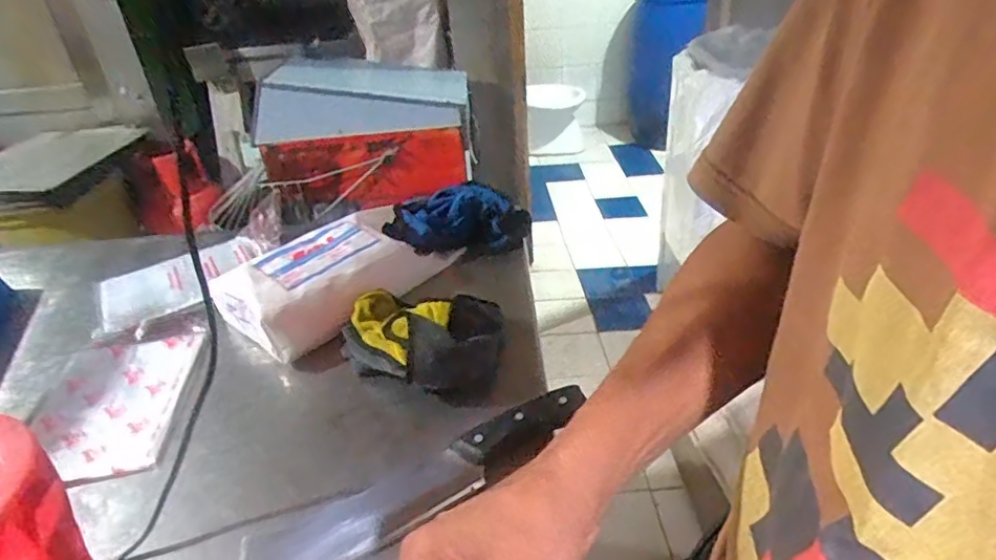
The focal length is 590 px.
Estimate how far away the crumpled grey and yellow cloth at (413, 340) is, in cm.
58.5
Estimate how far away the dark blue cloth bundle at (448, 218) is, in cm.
79.7
